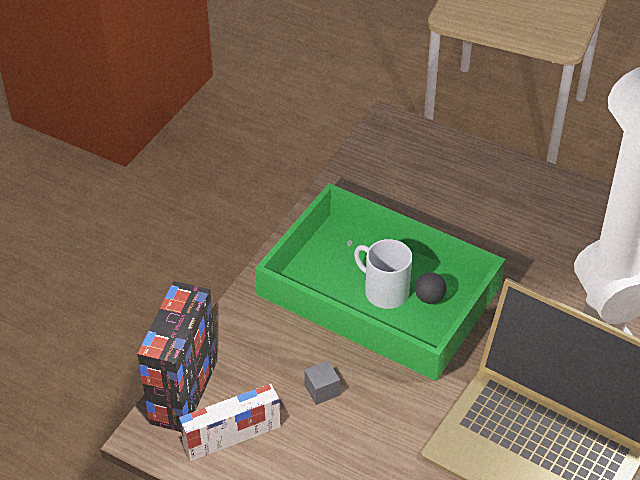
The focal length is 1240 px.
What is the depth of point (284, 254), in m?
2.332
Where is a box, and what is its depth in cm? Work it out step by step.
Location: (230, 422)
Edges: (182, 440), (278, 404)
Size in the image = √((278 - 182)² + (440 - 404)²) = 103 px
Actual size ≈ 16.8 cm
Distance from the camera = focal length · actual size / size in the image = 1240 · 16.8 / 103 = 202.3 cm
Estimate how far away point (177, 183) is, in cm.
364.5
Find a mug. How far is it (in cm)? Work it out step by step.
Location: (382, 282)
Edges: (380, 241), (394, 307)
Size in the image = √((394 - 380)² + (307 - 241)²) = 67 px
Actual size ≈ 12.4 cm
Distance from the camera = focal length · actual size / size in the image = 1240 · 12.4 / 67 = 229.5 cm
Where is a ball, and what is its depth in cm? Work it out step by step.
Location: (430, 288)
Edges: (415, 288), (446, 288)
Size in the image = 446 - 415 = 31 px
Actual size ≈ 5.7 cm
Distance from the camera = focal length · actual size / size in the image = 1240 · 5.7 / 31 = 228.0 cm
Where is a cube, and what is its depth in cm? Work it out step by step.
Location: (322, 382)
Edges: (315, 365), (329, 399)
Size in the image = √((329 - 315)² + (399 - 365)²) = 37 px
Actual size ≈ 6.4 cm
Distance from the camera = focal length · actual size / size in the image = 1240 · 6.4 / 37 = 214.5 cm
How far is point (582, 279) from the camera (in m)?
2.086
